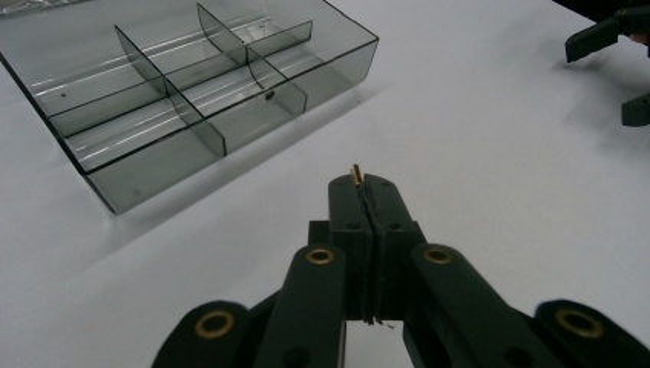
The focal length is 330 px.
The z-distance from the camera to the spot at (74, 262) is 15.3 cm.
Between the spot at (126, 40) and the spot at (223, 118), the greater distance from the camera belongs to the spot at (126, 40).
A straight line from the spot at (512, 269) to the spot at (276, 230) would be 13.3 cm long.
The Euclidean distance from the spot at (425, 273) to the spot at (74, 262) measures 16.2 cm.
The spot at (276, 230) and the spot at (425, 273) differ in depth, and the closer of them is the spot at (425, 273).
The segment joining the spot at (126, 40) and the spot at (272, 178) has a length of 12.8 cm.
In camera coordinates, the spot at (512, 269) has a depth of 18.6 cm.
